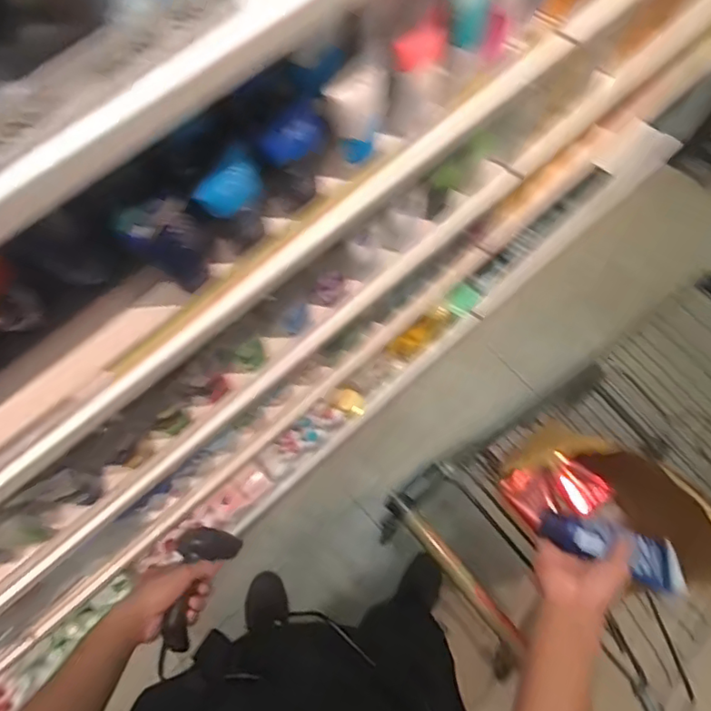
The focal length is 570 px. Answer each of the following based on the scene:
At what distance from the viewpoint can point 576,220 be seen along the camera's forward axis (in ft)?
6.592

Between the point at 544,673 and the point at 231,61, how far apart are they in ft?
1.937

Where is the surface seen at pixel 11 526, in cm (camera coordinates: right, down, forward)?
(-47.0, 23.4, 82.0)

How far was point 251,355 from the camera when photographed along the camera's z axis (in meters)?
0.962

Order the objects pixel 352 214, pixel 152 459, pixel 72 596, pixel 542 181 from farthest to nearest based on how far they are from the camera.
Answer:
pixel 542 181
pixel 72 596
pixel 152 459
pixel 352 214

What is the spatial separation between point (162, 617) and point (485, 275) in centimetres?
140.9

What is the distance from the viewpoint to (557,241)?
6.674 ft

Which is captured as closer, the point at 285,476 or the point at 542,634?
the point at 542,634

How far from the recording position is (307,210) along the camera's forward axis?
2.256 ft

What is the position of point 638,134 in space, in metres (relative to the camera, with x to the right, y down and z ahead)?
(1.000, -0.777, 1.965)

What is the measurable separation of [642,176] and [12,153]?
86.78 inches

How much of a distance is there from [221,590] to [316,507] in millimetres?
382

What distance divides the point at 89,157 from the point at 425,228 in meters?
0.723

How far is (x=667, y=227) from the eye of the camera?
99.48 inches

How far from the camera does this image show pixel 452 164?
39.59 inches

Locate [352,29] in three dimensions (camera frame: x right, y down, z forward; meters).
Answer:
(-0.002, -0.346, 0.612)

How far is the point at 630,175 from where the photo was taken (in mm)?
2040

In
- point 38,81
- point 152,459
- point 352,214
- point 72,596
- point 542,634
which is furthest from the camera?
point 72,596

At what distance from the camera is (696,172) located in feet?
7.493

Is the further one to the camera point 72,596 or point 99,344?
point 72,596

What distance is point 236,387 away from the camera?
3.181 ft

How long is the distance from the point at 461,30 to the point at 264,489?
1.334 m

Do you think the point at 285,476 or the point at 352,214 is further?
the point at 285,476
